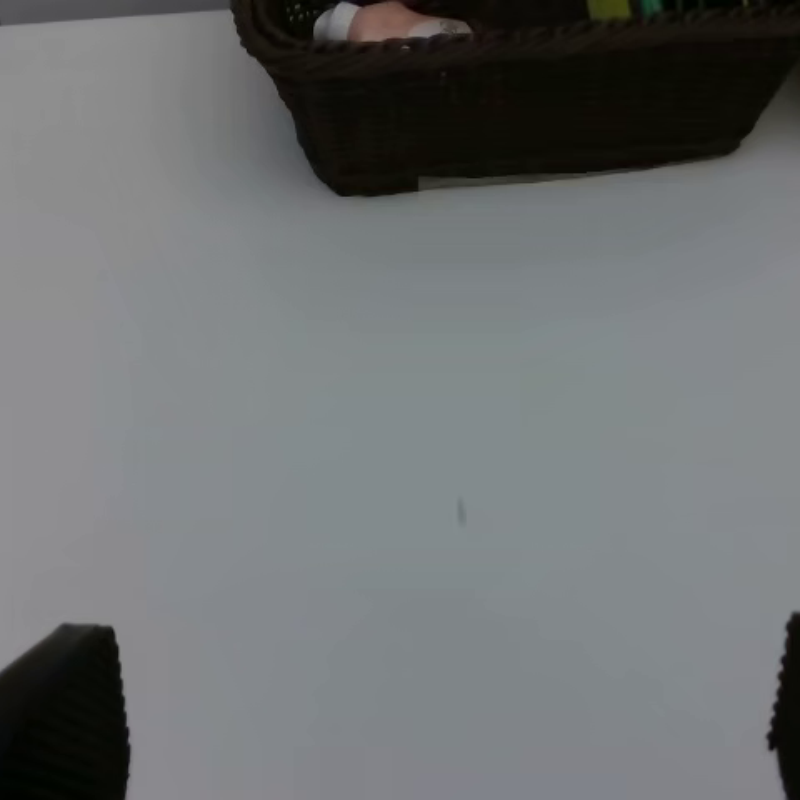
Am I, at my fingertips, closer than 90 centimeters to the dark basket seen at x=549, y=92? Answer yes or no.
yes
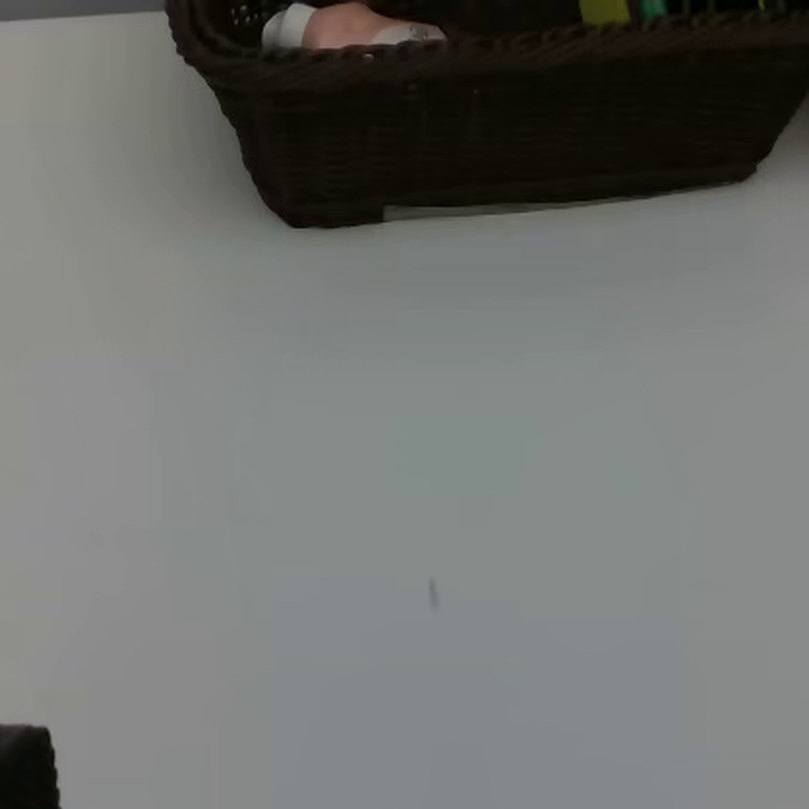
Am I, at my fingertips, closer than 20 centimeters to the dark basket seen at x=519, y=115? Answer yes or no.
no
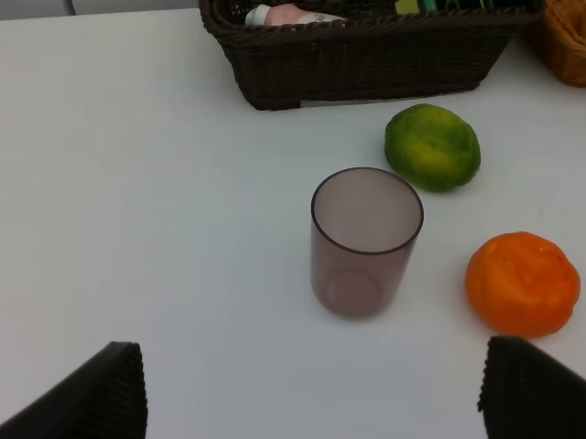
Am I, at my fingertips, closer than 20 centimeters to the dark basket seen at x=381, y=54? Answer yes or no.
no
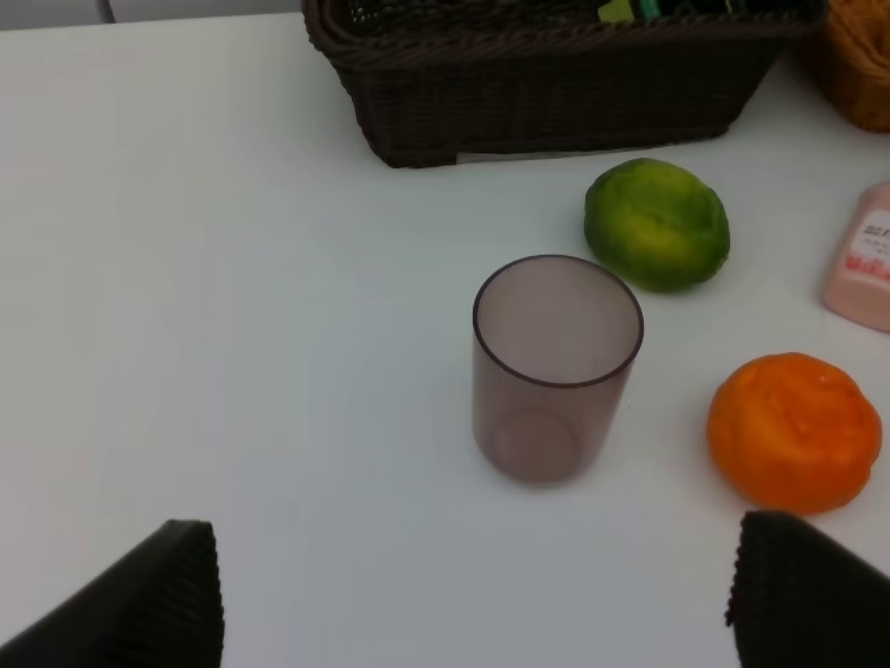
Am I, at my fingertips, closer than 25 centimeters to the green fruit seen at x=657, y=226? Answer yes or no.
no
